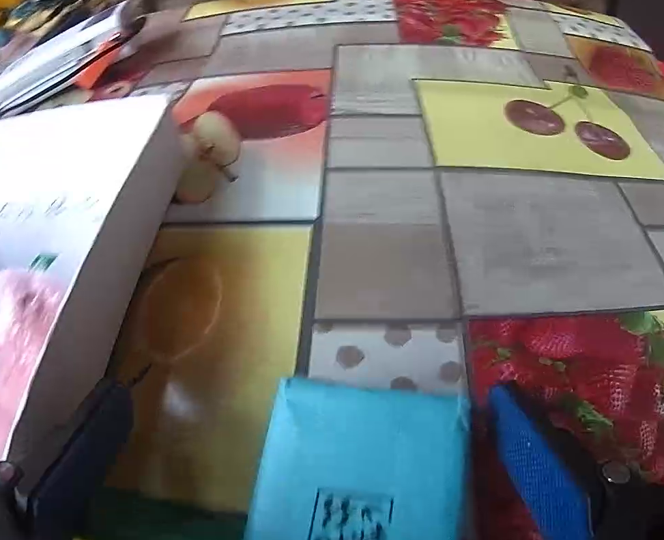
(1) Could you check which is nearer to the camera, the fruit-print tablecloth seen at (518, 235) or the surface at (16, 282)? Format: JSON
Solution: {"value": "surface at (16, 282)"}
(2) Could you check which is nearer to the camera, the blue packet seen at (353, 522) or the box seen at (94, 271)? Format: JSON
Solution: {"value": "blue packet"}
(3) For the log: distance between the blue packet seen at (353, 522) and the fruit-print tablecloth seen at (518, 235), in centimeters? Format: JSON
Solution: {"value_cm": 13.5}
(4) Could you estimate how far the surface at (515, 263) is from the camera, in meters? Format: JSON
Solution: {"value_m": 0.159}
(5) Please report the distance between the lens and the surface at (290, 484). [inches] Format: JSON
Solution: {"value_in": 3.4}
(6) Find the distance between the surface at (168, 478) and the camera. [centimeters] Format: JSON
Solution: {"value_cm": 11.2}
